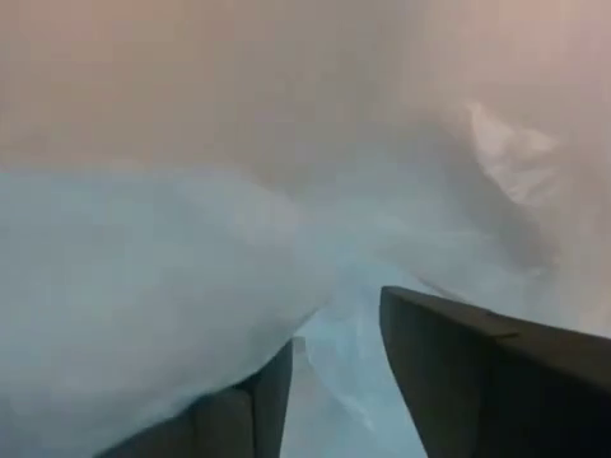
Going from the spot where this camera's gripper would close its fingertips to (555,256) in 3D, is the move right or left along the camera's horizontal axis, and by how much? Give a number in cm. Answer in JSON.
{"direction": "right", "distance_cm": 12.3}

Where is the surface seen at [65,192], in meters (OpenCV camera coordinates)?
(-0.108, -0.016, 0.182)

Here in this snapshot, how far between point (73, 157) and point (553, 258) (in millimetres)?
243

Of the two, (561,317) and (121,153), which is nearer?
(121,153)

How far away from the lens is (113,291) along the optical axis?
0.187 m

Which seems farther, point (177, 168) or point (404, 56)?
point (404, 56)

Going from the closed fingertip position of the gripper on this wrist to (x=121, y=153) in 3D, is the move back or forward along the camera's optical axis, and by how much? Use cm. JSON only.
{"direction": "forward", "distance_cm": 7.6}

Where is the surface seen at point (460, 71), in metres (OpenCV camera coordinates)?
(0.079, -0.081, 0.212)

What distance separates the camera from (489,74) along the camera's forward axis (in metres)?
0.210

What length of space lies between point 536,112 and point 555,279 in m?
0.088

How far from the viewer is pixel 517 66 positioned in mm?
208

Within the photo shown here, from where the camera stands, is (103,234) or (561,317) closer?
(103,234)

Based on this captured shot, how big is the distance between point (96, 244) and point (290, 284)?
90mm

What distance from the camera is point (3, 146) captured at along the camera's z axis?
0.592 feet

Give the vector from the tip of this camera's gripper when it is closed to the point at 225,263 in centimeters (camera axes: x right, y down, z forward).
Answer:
(-4.4, -0.3, 7.7)

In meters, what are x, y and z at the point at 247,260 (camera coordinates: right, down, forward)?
(-0.026, 0.014, 0.186)

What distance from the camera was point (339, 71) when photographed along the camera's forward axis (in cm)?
21.9

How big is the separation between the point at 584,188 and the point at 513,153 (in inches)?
1.58

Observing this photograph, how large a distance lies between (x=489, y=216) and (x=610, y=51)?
0.320 ft

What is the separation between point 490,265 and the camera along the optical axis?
20.9 centimetres

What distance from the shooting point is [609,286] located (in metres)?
0.215

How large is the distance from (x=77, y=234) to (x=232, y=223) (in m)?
0.071

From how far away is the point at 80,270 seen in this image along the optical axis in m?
0.186

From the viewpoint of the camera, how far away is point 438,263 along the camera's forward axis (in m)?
0.203

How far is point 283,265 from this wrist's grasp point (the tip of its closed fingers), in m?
0.081
